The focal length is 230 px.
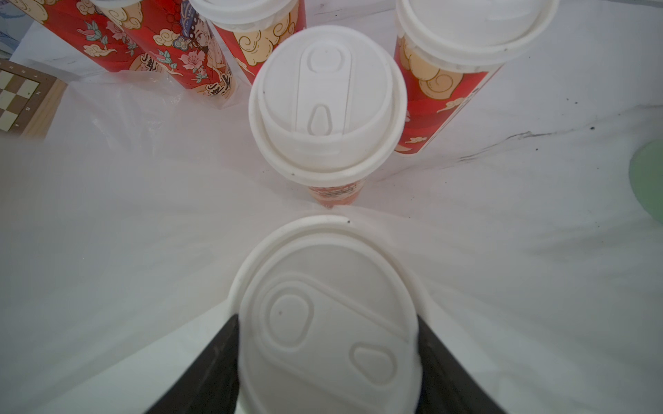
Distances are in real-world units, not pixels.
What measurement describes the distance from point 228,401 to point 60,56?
583 mm

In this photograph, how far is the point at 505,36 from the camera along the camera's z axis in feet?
0.407

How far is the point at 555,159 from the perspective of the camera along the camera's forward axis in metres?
0.276

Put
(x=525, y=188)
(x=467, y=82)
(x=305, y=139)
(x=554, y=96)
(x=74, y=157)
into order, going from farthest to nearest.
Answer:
(x=74, y=157) → (x=554, y=96) → (x=525, y=188) → (x=467, y=82) → (x=305, y=139)

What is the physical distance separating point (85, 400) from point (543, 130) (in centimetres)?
61.3

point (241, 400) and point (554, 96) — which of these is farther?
point (554, 96)

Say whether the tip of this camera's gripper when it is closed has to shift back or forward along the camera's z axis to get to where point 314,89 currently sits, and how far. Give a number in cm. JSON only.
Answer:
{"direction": "forward", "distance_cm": 2.5}

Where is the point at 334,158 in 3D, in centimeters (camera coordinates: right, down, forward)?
(0.5, -1.9, 11.6)

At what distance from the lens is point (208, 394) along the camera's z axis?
67mm

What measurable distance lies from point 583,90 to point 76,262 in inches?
26.68

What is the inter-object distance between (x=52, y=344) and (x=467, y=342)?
1.569ft

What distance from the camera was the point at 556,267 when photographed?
0.251 metres

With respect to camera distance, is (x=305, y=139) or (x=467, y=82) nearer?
(x=305, y=139)

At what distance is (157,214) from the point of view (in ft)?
0.994

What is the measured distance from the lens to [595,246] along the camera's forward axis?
252 mm

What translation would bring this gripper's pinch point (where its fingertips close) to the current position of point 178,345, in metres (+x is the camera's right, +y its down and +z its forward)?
(-0.167, 0.107, 0.170)

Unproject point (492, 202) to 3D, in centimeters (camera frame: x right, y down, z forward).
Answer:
(19.8, 0.4, 27.2)

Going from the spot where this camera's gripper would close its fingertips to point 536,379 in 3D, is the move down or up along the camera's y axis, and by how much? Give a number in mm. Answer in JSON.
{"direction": "down", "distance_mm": 118}

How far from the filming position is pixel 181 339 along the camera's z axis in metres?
0.267

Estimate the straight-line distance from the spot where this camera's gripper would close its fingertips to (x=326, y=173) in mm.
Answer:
69

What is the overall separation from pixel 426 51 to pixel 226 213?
0.263 m

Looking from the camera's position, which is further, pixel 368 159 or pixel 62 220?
pixel 62 220

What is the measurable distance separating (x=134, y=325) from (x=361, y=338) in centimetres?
32.1

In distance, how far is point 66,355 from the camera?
0.899 ft

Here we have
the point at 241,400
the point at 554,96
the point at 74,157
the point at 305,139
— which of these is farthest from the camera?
the point at 74,157

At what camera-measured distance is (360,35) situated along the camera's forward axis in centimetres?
12.4

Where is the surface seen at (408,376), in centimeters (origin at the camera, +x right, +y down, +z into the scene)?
(2.8, 5.4, 7.5)
